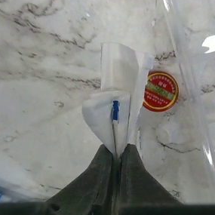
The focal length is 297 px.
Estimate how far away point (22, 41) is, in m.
0.189
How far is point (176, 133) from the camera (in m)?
0.200
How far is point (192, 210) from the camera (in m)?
0.034
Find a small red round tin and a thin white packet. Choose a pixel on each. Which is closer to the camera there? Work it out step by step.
Small red round tin: at (159, 90), depth ≈ 18.6 cm
Thin white packet: at (118, 100), depth ≈ 12.8 cm
Depths: 12.8 < 18.6
Closer to the camera: thin white packet
